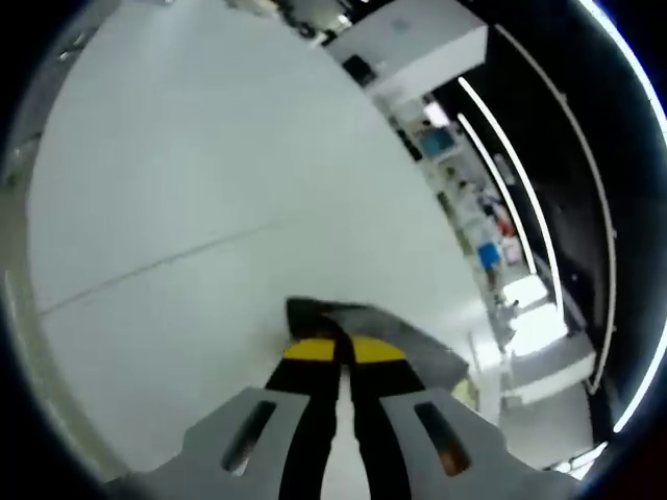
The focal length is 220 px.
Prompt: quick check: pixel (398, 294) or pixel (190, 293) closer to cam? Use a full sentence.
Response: Checking pixel (398, 294) against pixel (190, 293), the one with less depth is pixel (190, 293).

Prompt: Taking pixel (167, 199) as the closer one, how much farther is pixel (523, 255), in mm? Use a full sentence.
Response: The distance from the camera to pixel (523, 255) minus the distance to pixel (167, 199) comes out to 4146 millimetres.

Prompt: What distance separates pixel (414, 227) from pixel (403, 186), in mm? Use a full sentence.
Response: The straight-line distance between pixel (414, 227) and pixel (403, 186) is 149 millimetres.

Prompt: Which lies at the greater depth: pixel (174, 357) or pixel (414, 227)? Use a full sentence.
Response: Measured from the camera, the farther of pixel (174, 357) and pixel (414, 227) is pixel (414, 227).

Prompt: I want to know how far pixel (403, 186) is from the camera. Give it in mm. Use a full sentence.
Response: Pixel (403, 186) appears at a camera distance of 566 millimetres.

